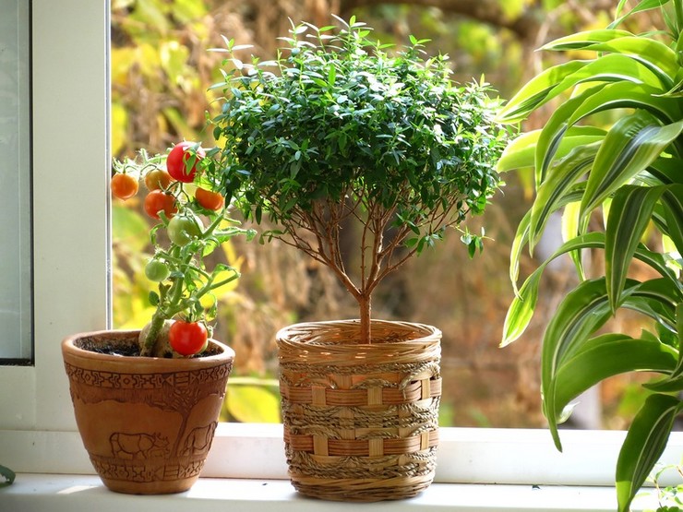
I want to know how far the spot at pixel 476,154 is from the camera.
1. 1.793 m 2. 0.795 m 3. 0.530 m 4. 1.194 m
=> 4.
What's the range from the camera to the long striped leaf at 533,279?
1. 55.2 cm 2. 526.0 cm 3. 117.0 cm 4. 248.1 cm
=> 3.
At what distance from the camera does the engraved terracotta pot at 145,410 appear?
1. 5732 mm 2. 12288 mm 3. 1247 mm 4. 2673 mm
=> 3.
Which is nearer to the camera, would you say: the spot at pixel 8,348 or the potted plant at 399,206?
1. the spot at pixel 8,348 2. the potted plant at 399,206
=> 2.
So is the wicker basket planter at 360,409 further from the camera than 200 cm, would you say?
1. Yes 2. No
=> 2.
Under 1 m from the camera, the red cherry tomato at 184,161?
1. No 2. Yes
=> 1.
